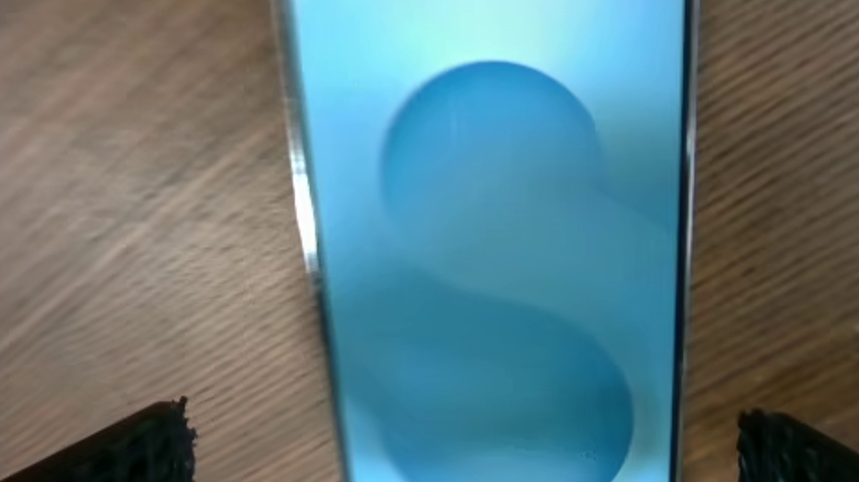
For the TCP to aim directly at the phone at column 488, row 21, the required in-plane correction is 0.2cm to the right and 5.9cm up.
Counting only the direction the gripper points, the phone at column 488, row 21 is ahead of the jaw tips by 3.4cm.
